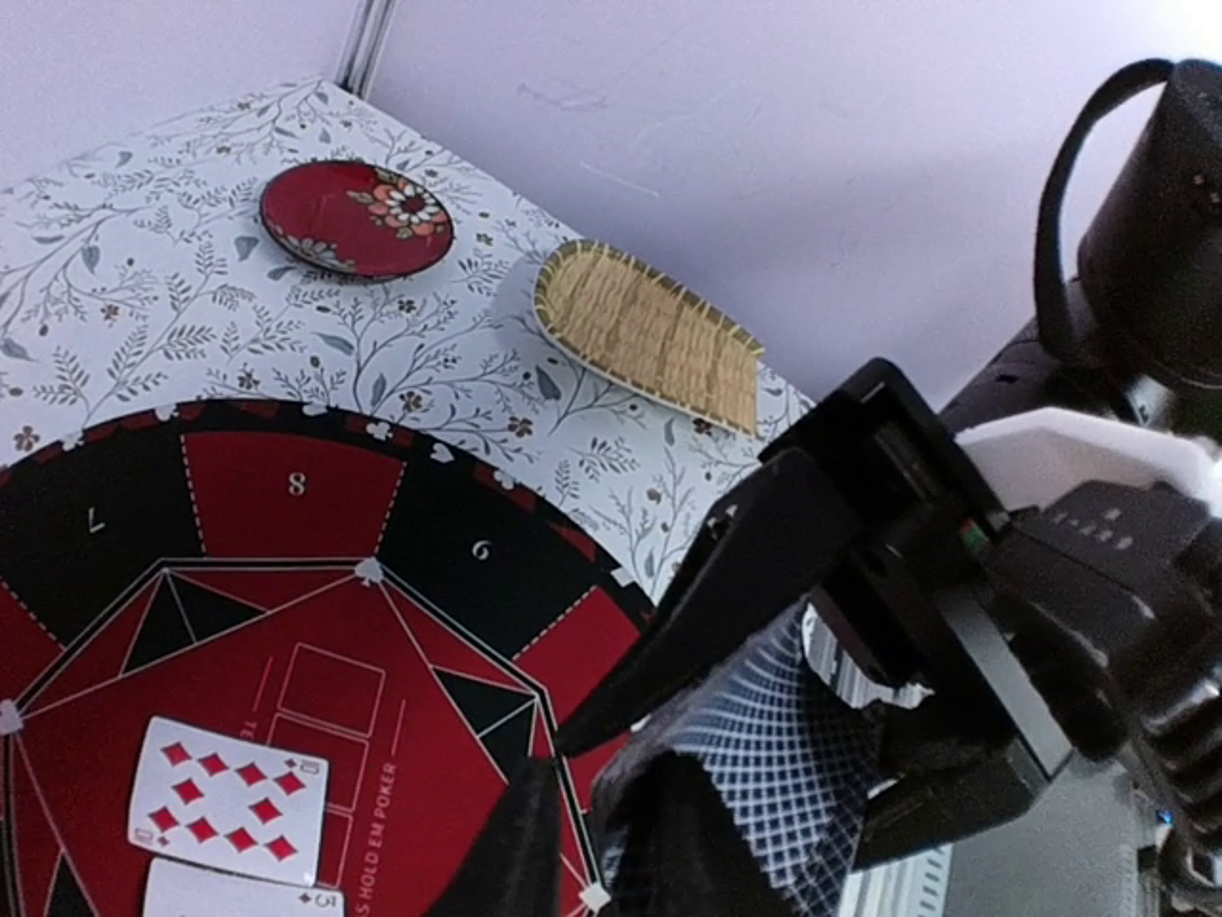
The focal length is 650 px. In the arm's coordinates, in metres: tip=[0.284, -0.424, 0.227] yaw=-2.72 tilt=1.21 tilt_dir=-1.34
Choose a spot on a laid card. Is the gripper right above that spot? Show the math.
Laid card: pixel (226, 803)
Where the gripper would land: (391, 857)
Offset right in the image ~ -0.077 m
Offset up in the image ~ 0.007 m
Image right, in the arm's axes = (cos(yaw), sin(yaw)) = (cos(-2.72), sin(-2.72)) = (-0.912, -0.409)
Image up, in the arm's axes = (-sin(yaw), cos(yaw)) = (0.409, -0.912)
Move = offset right * image right + offset up * image up = -0.077 * (-0.912, -0.409) + 0.007 * (0.409, -0.912) = (0.073, 0.025) m
New position = tip + move = (0.284, -0.424) + (0.073, 0.025) = (0.357, -0.399) m
Length of the move = sqrt(0.073**2 + 0.025**2) = 0.077 m
Lined up (within 0.02 m)? 0.077 >= 0.02, so no
